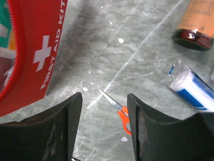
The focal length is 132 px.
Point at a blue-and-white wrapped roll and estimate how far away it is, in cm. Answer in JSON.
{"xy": [190, 87], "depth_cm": 16.2}
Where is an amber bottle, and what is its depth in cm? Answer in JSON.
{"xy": [195, 26], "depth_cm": 13.9}
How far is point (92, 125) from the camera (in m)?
0.225
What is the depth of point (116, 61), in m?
0.200
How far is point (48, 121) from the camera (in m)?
0.071
